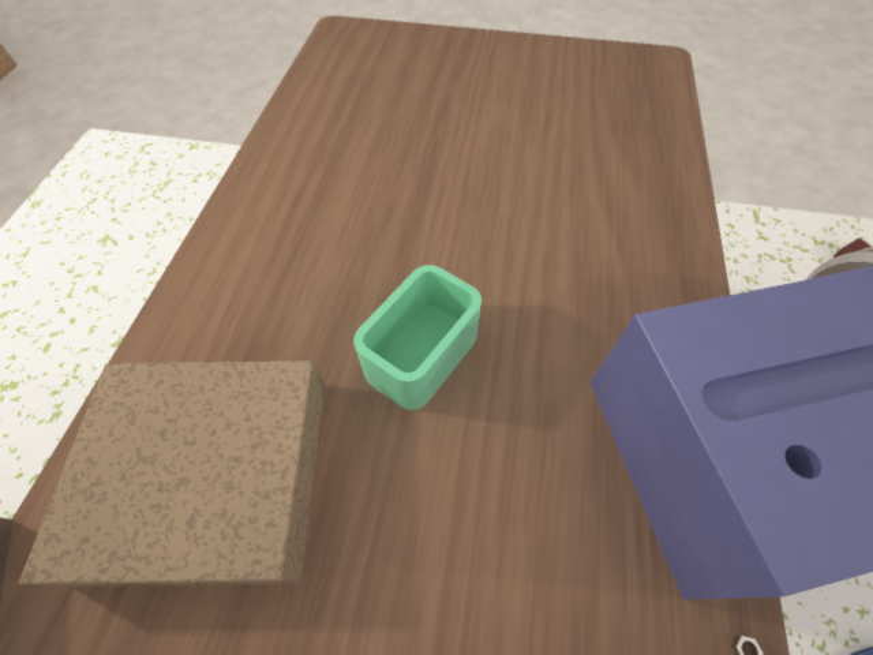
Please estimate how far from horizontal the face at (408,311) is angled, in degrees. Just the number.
89

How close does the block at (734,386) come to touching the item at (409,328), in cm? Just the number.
7.2

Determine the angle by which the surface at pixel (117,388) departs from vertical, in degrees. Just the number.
90

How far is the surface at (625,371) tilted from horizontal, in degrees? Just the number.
90

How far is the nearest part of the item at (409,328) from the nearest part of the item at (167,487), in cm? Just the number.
2.4

